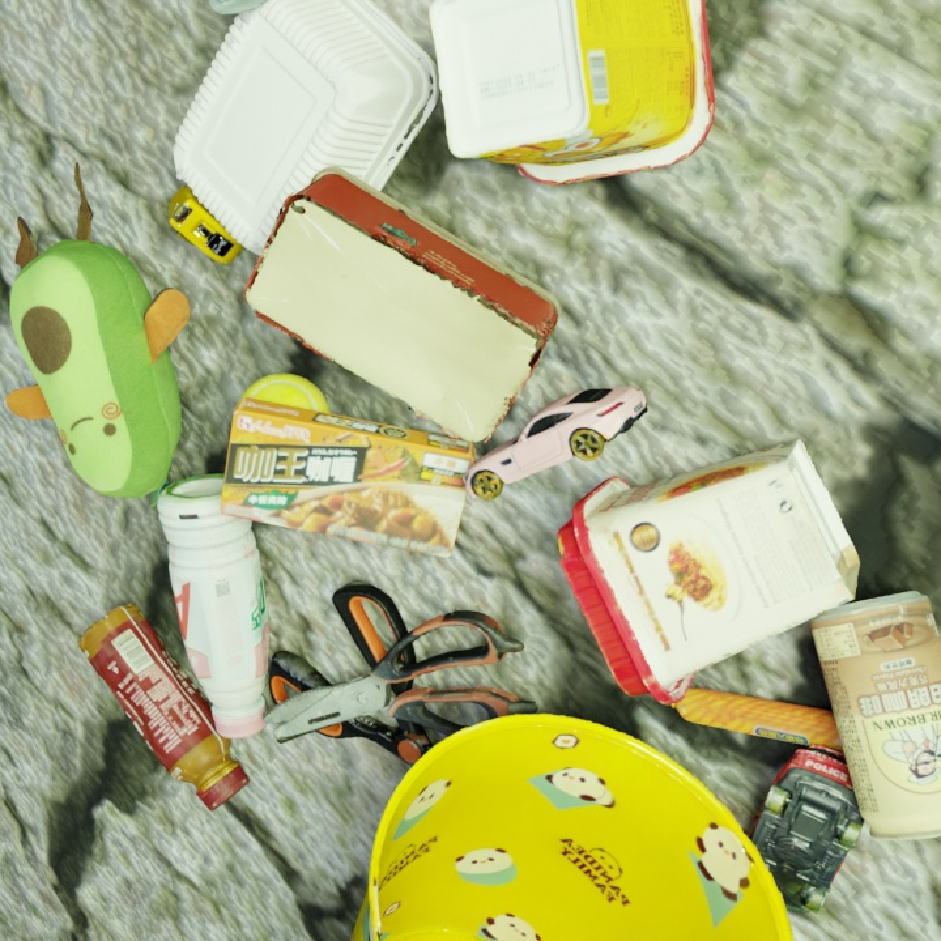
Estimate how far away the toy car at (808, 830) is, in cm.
67.3
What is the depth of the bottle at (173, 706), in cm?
96.2
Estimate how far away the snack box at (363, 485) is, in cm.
76.5
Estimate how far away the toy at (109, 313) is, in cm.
87.7
